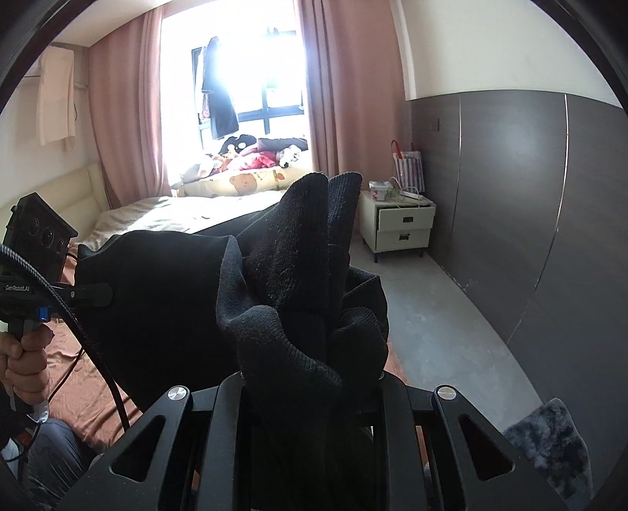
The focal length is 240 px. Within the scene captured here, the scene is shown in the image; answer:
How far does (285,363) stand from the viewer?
0.069 metres

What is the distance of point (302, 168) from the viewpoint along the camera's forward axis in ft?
4.386

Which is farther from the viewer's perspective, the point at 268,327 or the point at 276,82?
the point at 276,82

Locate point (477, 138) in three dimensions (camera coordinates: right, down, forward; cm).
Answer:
(64.3, -51.2, 72.1)

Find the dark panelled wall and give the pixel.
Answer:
[510,197]

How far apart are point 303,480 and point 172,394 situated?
0.184ft

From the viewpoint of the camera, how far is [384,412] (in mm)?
67

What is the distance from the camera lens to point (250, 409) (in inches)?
2.94

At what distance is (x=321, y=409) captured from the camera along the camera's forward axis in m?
0.069

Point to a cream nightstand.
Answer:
(397, 226)

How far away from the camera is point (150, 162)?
1.259m

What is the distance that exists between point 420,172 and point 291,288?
1.445 m

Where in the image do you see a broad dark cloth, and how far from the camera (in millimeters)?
(157, 307), 139 millimeters

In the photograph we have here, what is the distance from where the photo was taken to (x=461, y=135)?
816 millimetres

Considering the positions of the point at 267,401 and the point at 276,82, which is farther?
the point at 276,82

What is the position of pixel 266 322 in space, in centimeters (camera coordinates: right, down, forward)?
(-1.4, 1.6, 7.3)

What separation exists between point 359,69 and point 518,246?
1.113 metres

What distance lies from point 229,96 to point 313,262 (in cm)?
191.2

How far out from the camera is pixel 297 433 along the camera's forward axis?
68 mm

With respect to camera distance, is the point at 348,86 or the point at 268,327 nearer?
the point at 268,327

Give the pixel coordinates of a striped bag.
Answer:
(410, 165)
